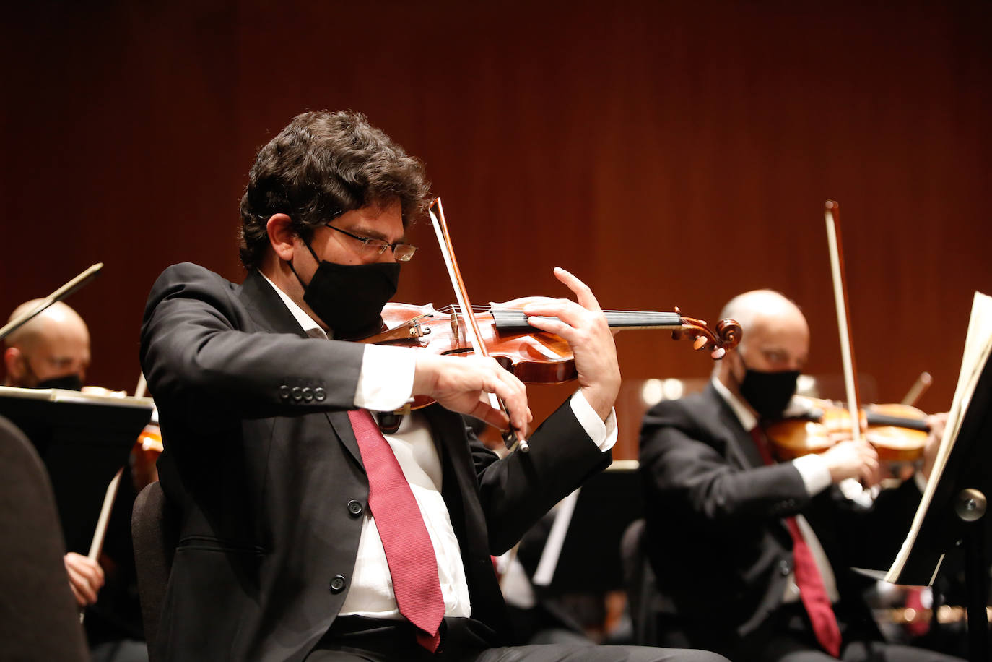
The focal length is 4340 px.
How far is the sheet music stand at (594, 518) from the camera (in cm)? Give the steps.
Opposite edges: (616, 461), (577, 592)
True span ≈ 27.8 cm
Apparent span = √((616 - 577)² + (592 - 461)²) = 137 px
Distance = focal length × true span / apparent span = 4340 × 27.8 / 137 = 880.7 cm
